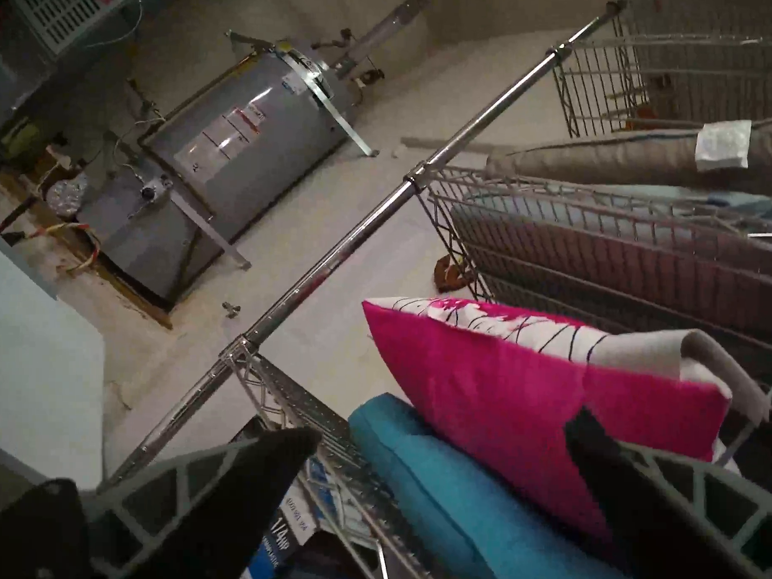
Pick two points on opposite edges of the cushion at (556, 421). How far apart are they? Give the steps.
Actual span ≈ 14.8 cm
Endpoints: (545, 510), (570, 320)
Span in the image = √((570 - 545)² + (510 - 320)²) = 192 px
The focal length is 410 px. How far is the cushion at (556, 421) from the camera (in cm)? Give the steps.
Depth = focal length · actual span / span in the image = 410 · 14.8 / 192 = 31.6 cm
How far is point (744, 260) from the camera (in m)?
0.324
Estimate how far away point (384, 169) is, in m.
1.908
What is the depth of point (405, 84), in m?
2.489
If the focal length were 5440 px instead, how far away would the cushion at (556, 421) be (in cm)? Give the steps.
Depth = focal length · actual span / span in the image = 5440 · 14.8 / 192 = 419.3 cm
